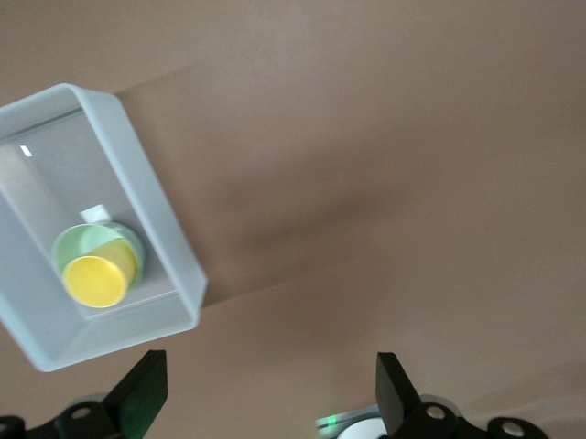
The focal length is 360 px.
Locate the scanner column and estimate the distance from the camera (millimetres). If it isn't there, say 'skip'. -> skip
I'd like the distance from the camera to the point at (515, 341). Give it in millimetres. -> 608 mm
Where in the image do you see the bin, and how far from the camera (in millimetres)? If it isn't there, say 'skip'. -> (156, 202), 470 mm
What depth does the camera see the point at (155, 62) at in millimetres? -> 451 mm
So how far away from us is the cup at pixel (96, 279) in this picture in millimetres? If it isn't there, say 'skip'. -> 455 mm
